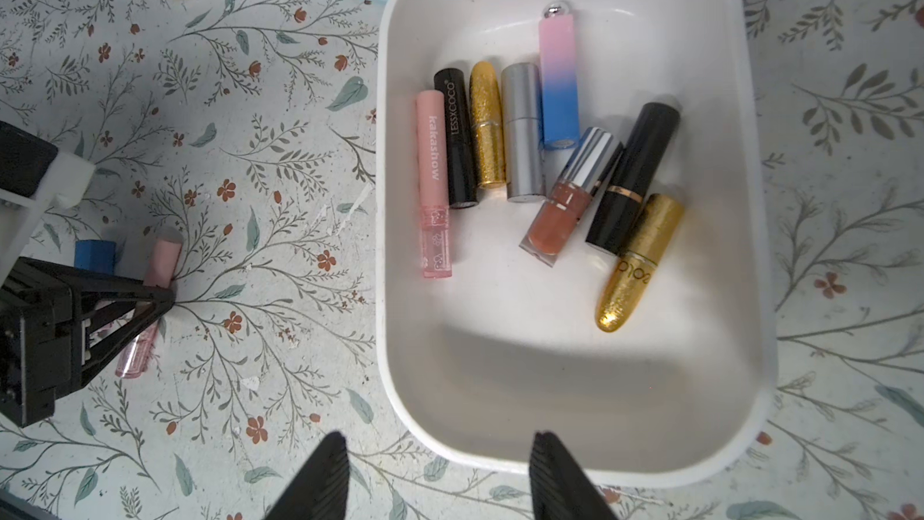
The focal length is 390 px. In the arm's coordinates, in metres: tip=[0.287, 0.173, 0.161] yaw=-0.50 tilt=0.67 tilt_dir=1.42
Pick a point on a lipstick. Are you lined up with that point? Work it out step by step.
Lipstick: pixel (591, 161)
Spot straight below the gripper: (512, 362)
Error right in the image ~ 0.049 m
Error up in the image ~ 0.106 m
Image right, in the arm's axes = (cos(yaw), sin(yaw)) = (cos(-0.50), sin(-0.50)) = (0.878, -0.479)
Image up, in the arm's axes = (-sin(yaw), cos(yaw)) = (0.479, 0.878)
Move = error right * image right + error up * image up = 0.049 * (0.878, -0.479) + 0.106 * (0.479, 0.878) = (0.094, 0.070) m
New position = tip + move = (0.287, 0.173) + (0.094, 0.070) = (0.381, 0.243) m
Length of the move = sqrt(0.094**2 + 0.070**2) = 0.117 m
Lined up (within 0.02 m)? 0.117 >= 0.02, so no
